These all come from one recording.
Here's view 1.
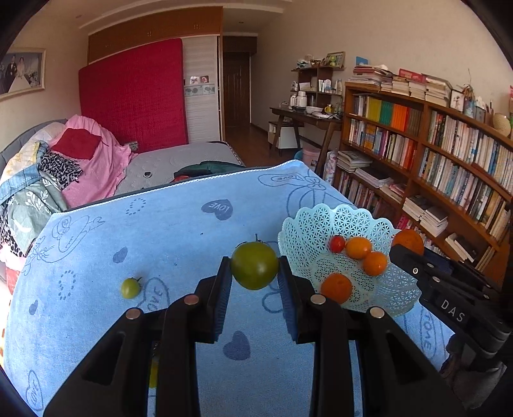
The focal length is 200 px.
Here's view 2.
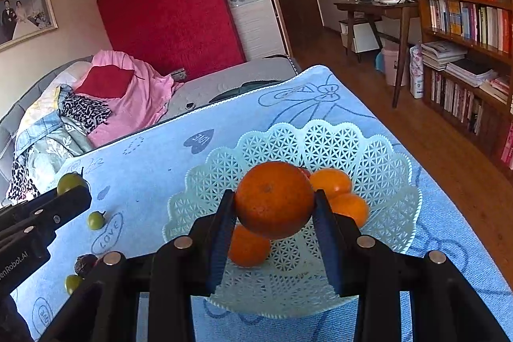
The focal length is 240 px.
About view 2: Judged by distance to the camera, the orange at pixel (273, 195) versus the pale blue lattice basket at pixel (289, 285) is closer.
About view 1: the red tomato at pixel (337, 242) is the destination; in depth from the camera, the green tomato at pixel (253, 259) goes farther
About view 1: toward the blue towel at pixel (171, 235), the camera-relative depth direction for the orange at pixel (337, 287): farther
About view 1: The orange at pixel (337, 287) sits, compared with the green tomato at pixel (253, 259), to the right in the photo.
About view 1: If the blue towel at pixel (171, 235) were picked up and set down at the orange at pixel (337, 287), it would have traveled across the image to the right.
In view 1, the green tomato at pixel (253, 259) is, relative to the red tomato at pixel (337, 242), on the left.
